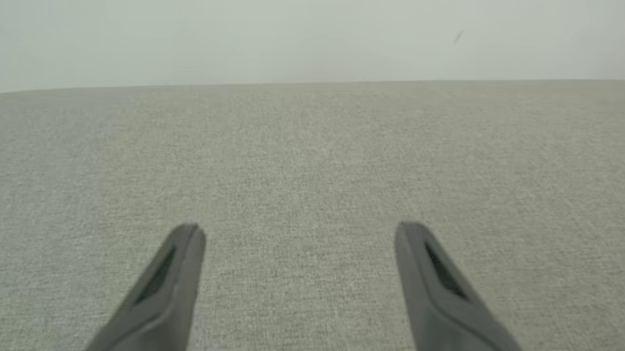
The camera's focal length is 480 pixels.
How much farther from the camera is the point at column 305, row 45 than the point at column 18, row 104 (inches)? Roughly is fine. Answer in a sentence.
The point at column 305, row 45 is farther from the camera than the point at column 18, row 104 by 9 inches.
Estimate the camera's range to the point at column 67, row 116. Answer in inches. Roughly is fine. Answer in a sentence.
From the look of it, the point at column 67, row 116 is 15 inches from the camera.
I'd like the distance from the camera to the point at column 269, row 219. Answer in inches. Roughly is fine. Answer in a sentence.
In this image, the depth of the point at column 269, row 219 is roughly 10 inches.
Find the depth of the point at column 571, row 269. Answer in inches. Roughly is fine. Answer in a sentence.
The depth of the point at column 571, row 269 is 10 inches.
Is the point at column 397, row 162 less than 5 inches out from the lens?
No
